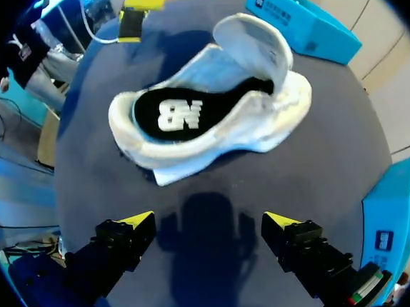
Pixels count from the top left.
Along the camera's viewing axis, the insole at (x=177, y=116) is 0.134 metres out.
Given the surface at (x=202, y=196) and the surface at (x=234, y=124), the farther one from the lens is the surface at (x=202, y=196).
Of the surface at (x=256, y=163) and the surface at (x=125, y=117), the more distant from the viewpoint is the surface at (x=256, y=163).
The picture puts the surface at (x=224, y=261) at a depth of 0.168 metres.
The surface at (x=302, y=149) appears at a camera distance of 0.210 metres.
